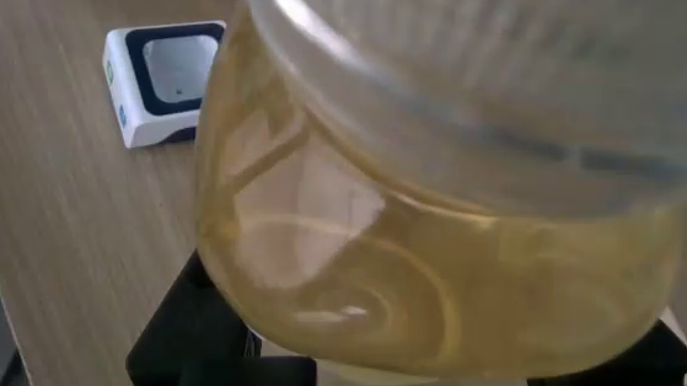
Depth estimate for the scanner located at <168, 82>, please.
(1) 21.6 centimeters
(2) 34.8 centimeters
(2)
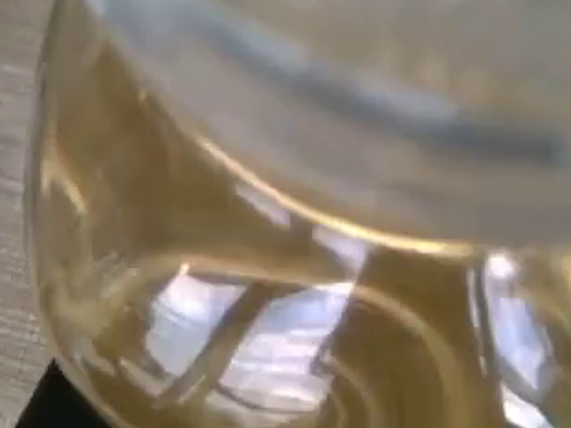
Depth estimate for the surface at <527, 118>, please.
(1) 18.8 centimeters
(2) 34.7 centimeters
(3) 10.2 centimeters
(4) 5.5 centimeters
(1)
